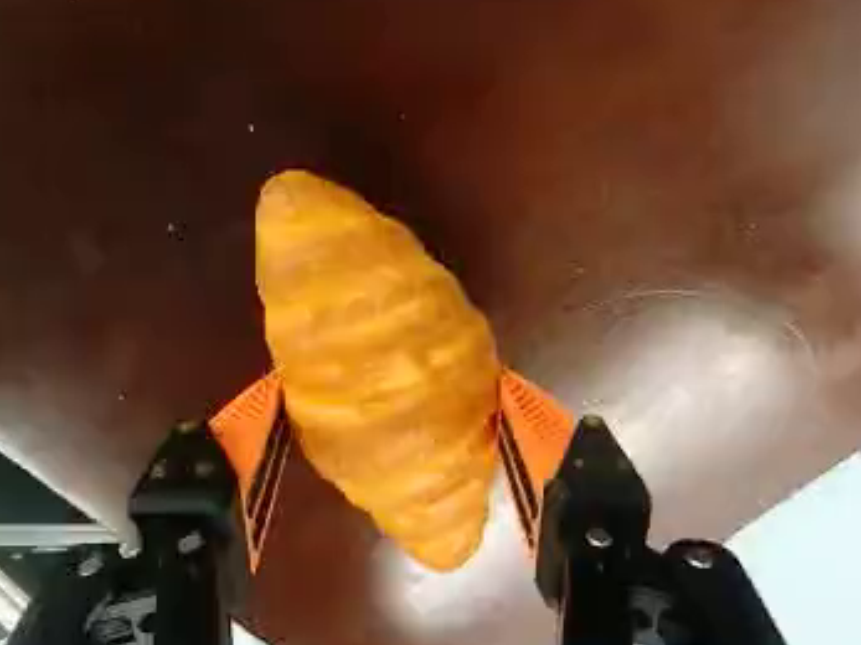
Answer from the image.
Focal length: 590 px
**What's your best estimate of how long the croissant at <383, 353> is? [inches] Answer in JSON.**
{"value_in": 4.9}

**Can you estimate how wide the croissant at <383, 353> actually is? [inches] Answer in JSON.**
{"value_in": 2.4}

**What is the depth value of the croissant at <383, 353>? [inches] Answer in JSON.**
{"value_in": 6.3}

